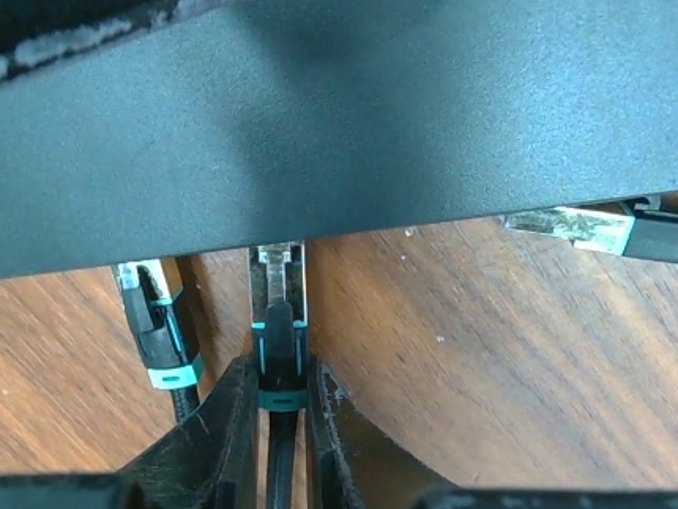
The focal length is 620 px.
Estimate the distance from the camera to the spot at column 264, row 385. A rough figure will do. ~13 cm
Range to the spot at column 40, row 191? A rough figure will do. ~11 cm
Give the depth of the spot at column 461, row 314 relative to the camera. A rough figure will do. ~14 cm
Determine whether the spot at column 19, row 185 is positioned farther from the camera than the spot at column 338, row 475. Yes
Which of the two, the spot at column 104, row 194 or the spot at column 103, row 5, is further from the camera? The spot at column 104, row 194
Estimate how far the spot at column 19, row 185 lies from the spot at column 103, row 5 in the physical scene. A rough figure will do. ~7 cm
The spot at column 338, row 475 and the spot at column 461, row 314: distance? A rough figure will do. ~7 cm
